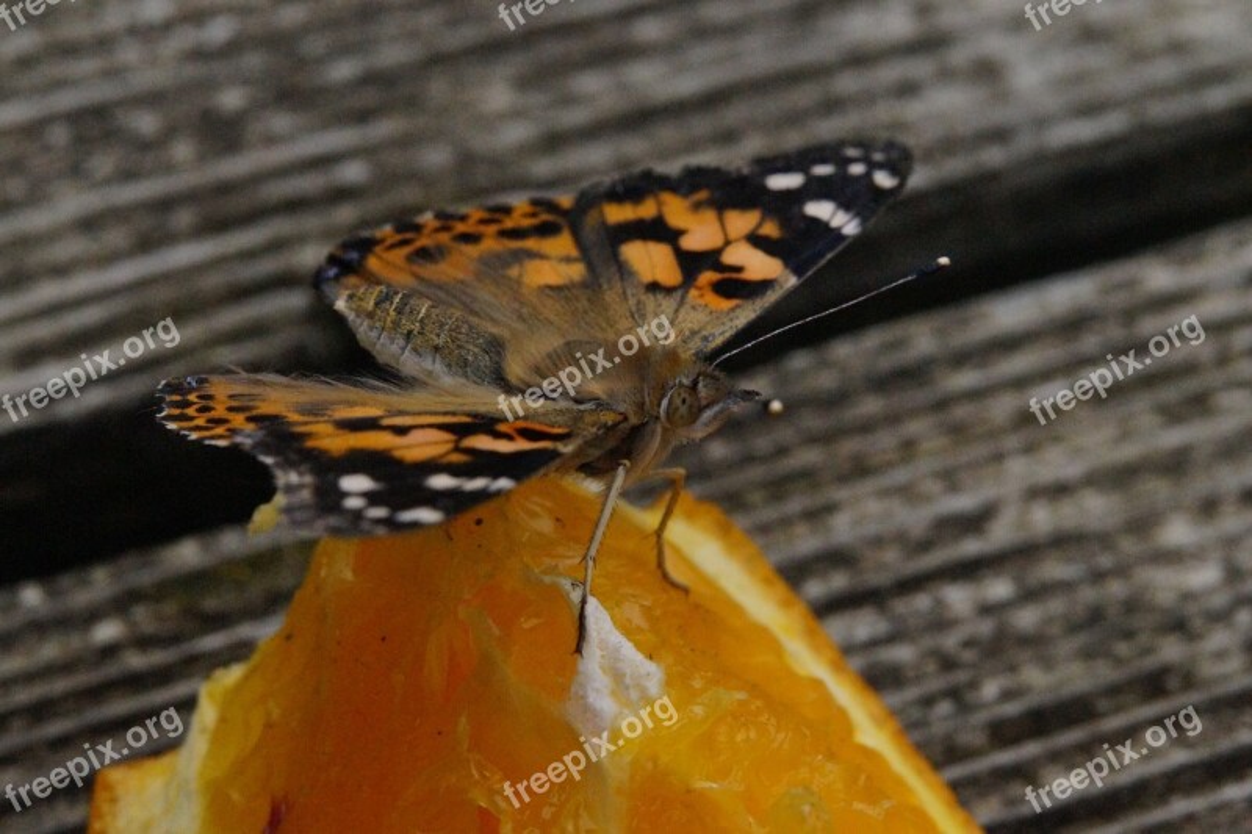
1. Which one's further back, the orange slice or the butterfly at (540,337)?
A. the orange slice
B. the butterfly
B. the butterfly
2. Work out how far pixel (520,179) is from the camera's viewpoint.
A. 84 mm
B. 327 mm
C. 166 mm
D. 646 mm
C. 166 mm
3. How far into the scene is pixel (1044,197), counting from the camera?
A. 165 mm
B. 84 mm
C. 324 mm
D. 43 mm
A. 165 mm
